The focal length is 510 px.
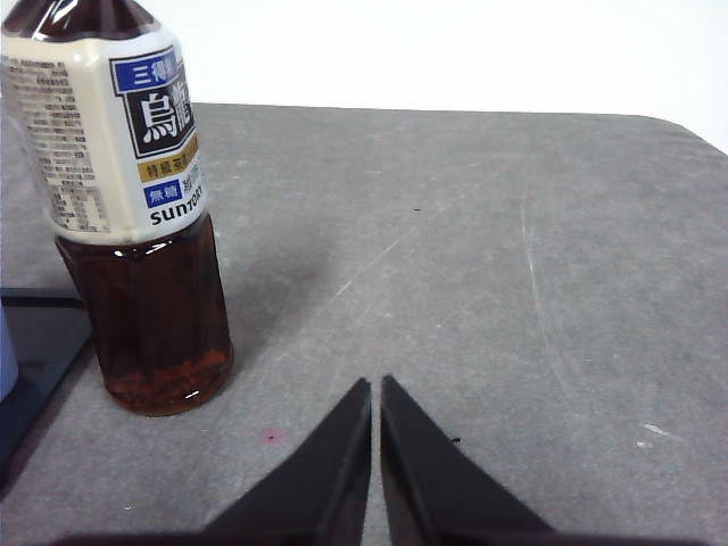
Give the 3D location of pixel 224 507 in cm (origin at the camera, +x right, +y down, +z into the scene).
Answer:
(-6.2, 9.9, 21.5)

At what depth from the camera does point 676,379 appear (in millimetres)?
287

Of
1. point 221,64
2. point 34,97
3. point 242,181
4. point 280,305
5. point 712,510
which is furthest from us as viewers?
point 221,64

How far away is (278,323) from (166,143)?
14.7cm

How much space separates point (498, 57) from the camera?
64.1cm

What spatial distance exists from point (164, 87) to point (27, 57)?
41 millimetres

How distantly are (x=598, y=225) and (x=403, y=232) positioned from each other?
0.549 feet

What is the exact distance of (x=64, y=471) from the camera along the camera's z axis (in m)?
0.23

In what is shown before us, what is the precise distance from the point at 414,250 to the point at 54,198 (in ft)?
0.82

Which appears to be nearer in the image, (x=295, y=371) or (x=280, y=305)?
(x=295, y=371)

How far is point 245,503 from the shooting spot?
0.07 meters

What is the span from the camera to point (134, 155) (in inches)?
7.22

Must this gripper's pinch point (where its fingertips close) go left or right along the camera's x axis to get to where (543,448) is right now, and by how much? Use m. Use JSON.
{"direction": "right", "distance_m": 0.080}

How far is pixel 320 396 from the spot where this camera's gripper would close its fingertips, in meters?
0.15

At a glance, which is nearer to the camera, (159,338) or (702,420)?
(159,338)

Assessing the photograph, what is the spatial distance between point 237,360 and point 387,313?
0.10 meters

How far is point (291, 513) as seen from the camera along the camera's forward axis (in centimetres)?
7.0

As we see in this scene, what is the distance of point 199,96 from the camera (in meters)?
0.66

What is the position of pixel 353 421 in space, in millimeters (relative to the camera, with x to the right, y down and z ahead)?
(-4, 28, 97)

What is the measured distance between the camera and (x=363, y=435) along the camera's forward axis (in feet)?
0.32

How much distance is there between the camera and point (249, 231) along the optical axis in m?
0.40

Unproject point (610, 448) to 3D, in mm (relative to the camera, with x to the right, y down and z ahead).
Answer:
(114, 85, 247)

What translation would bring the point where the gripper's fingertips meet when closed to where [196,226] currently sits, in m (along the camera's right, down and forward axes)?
(-0.076, -0.048, 0.094)

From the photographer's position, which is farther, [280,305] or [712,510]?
[280,305]

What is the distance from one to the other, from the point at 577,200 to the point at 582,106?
0.27m

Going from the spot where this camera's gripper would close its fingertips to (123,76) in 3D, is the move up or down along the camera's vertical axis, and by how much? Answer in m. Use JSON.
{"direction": "up", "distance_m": 0.094}

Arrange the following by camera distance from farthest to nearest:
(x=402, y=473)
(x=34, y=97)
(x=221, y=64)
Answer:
(x=221, y=64) → (x=34, y=97) → (x=402, y=473)
